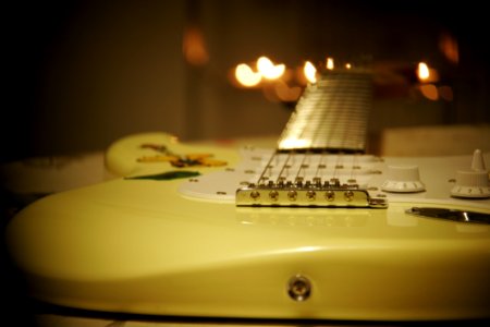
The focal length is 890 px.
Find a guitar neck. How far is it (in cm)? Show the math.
Pixel: (331, 114)
Edge pixels: (280, 150), (370, 76)
Apparent span = √((370 − 280)² + (150 − 76)²) = 117 px
Physical span ≈ 9.1 cm
Depth = focal length × physical span ÷ apparent span = 890 × 9.1 ÷ 117 = 69.2 cm
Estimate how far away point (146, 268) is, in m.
0.429
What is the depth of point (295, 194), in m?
0.489
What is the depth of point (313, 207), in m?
0.485
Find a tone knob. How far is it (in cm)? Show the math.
Pixel: (403, 180)
Edge pixels: (386, 180), (423, 183)
Apparent span = √((423 − 386)² + (183 − 180)²) = 37 px
Physical span ≈ 2.1 cm
Depth = focal length × physical span ÷ apparent span = 890 × 2.1 ÷ 37 = 50.5 cm
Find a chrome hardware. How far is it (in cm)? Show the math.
Pixel: (307, 195)
Edge pixels: (236, 193), (386, 198)
Apparent span = √((386 − 236)² + (198 − 193)²) = 150 px
Physical span ≈ 8.2 cm
Depth = focal length × physical span ÷ apparent span = 890 × 8.2 ÷ 150 = 48.7 cm
